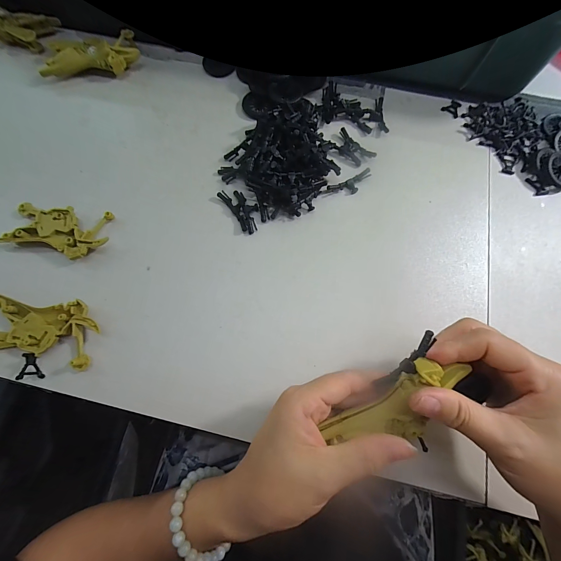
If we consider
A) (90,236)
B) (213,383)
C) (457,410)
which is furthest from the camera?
(90,236)

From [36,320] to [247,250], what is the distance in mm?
187

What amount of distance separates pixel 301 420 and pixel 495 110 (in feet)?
1.289

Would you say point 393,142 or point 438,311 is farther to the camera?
point 393,142

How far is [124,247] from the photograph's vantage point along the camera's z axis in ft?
0.872

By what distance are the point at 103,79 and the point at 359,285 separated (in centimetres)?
37.5

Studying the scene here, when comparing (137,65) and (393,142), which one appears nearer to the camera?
(393,142)

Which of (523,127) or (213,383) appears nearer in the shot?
(213,383)

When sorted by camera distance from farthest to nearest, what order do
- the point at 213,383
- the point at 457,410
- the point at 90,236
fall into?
the point at 90,236
the point at 213,383
the point at 457,410

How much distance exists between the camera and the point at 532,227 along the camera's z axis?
0.280 metres

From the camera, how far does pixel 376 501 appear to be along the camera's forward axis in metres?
0.350

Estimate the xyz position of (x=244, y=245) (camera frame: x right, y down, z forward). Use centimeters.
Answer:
(-3.5, -3.4, 27.1)

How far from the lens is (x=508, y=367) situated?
0.506ft

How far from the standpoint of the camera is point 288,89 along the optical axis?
0.308m

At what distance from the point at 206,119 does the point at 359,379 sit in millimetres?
313

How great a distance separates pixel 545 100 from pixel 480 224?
0.194 metres

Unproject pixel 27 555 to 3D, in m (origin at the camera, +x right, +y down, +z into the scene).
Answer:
(-0.188, 0.204, 0.207)

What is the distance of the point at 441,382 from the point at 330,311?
0.105 metres

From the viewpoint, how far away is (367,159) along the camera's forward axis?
297 millimetres

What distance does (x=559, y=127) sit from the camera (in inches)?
12.13

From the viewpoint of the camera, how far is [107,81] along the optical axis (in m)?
0.326

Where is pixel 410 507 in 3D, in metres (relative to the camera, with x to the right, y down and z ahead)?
(0.165, 0.288, 0.355)

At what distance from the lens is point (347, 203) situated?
0.930 ft
